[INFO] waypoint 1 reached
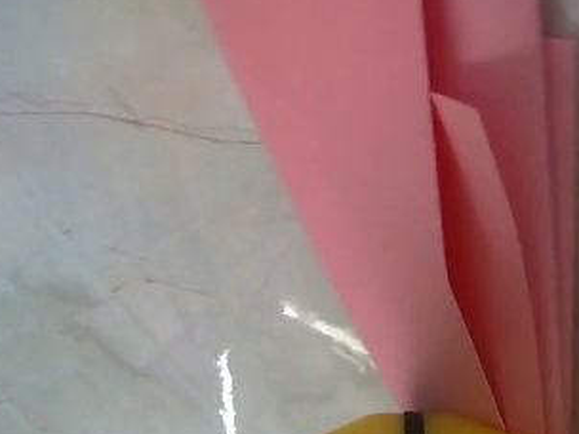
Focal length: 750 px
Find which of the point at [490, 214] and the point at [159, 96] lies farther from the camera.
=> the point at [159, 96]
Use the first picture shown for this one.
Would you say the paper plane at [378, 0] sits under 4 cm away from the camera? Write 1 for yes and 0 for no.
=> 0
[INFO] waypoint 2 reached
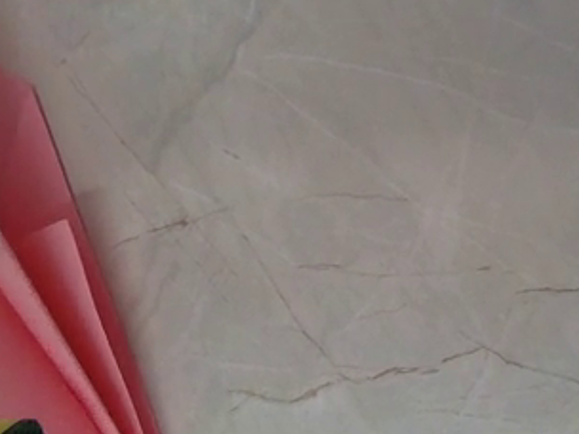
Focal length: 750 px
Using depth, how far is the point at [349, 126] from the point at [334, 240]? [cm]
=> 2.7 cm
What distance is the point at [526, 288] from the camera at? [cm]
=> 15.3 cm
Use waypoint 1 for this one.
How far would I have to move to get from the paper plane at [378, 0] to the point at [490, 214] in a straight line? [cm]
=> 2.4 cm
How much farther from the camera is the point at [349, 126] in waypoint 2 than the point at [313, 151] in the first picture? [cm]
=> 8.1 cm
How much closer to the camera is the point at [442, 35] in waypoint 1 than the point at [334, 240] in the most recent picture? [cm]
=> 10.7 cm
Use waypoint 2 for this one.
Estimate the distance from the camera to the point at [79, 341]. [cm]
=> 21.4 cm
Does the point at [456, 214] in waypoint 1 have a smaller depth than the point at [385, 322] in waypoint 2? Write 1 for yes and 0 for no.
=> 1
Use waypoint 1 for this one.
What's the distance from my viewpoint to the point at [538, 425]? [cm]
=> 8.0 cm
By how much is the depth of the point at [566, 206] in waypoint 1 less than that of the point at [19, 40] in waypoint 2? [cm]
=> 15.2 cm
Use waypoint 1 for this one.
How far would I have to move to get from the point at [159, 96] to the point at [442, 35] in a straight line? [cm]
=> 5.2 cm
